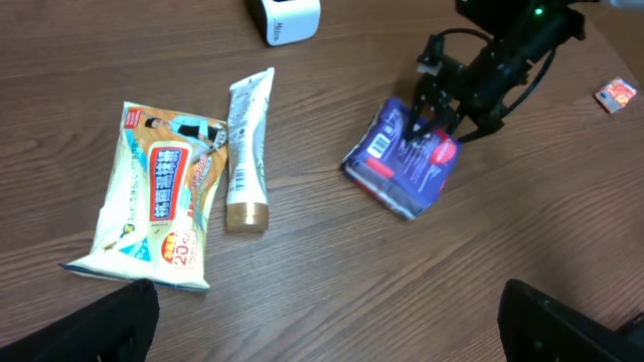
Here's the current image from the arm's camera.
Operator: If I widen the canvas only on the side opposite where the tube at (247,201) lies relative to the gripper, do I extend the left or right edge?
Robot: right
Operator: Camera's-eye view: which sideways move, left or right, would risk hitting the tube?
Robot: left
